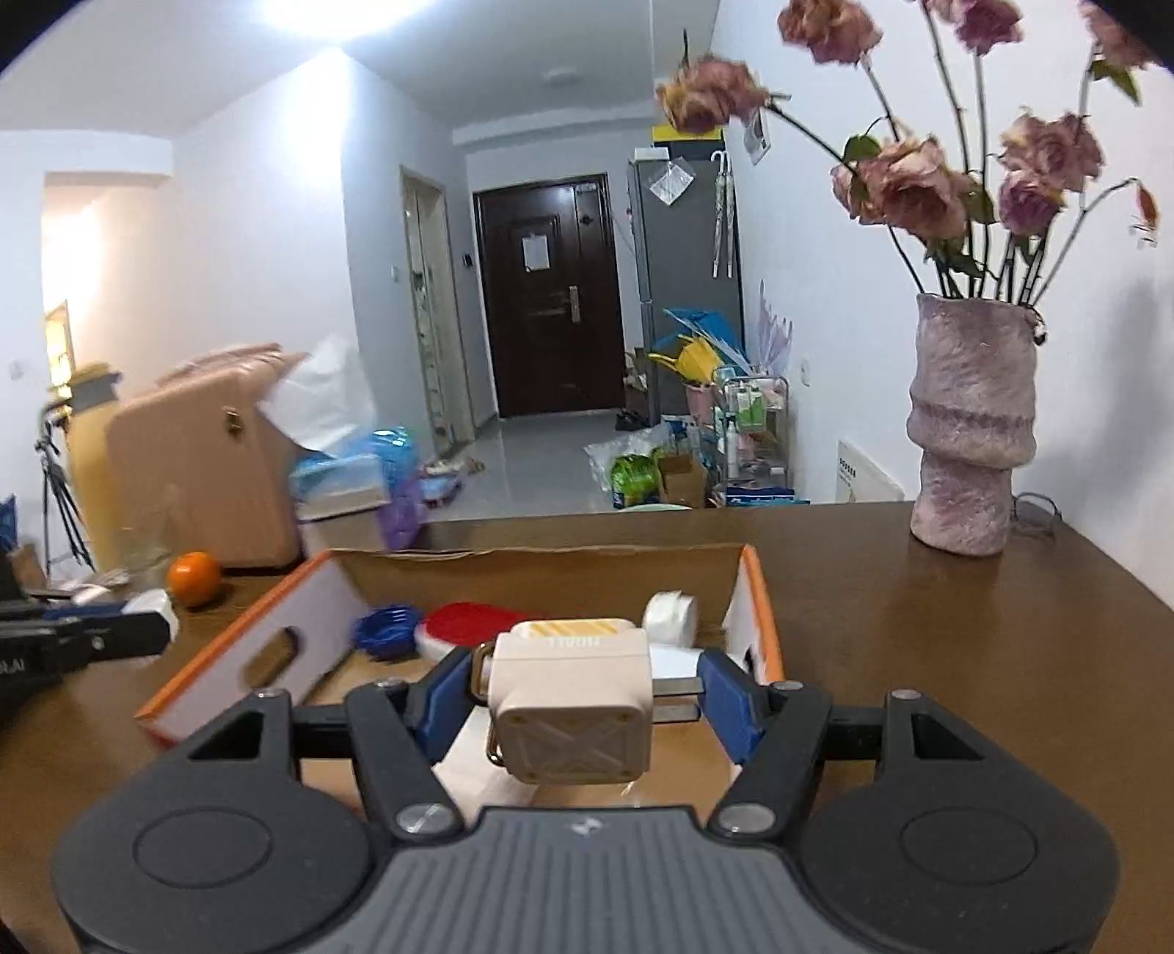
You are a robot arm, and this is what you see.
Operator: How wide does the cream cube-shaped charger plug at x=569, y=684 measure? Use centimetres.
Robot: 3.6
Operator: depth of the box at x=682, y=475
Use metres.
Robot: 2.308
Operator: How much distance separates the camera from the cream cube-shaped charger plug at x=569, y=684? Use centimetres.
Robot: 12.0
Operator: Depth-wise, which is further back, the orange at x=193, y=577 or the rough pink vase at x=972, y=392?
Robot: orange
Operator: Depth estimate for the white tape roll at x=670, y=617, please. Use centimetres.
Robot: 33.0
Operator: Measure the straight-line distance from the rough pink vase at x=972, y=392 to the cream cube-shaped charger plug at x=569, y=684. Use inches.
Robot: 17.1
